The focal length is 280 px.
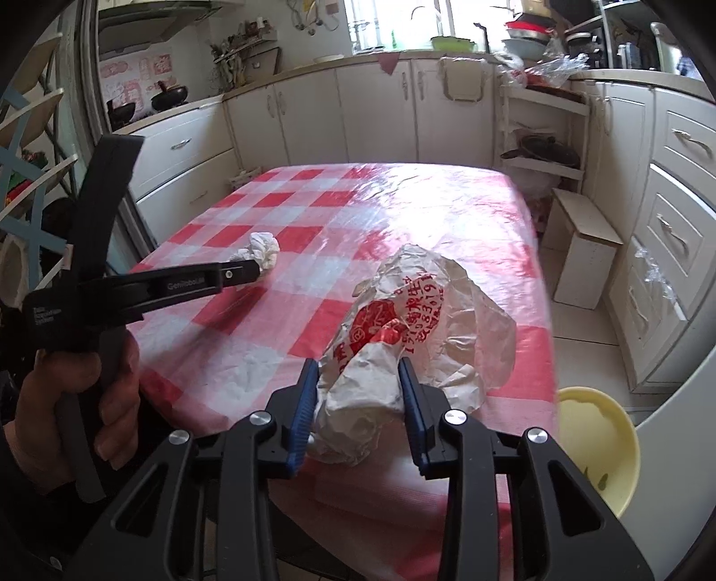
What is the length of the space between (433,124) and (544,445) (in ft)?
4.350

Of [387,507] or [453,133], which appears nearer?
[387,507]

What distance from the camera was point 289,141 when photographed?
1.318 meters

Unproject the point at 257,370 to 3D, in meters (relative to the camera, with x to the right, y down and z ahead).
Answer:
(-0.064, 0.045, 0.162)

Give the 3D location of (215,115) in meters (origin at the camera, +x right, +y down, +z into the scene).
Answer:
(-0.839, -1.085, 1.186)

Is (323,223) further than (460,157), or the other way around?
(460,157)

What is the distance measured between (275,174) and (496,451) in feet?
1.920

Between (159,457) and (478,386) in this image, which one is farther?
(478,386)

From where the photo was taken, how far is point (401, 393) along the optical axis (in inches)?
3.81

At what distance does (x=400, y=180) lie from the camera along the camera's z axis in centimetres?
39.6

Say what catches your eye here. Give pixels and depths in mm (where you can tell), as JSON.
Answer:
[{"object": "table", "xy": [448, 215], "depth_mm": 293}, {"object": "yellow bin", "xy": [598, 443]}, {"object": "printed paper wrapper", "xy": [403, 340], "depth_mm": 115}]

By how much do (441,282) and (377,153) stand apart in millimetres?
1328

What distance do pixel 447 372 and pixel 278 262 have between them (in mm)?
197

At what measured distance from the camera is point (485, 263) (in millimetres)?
217

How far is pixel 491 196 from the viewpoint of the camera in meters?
0.321

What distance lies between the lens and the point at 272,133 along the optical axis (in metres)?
1.302

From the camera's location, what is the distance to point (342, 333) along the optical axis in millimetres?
125

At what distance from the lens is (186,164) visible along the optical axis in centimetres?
113.3
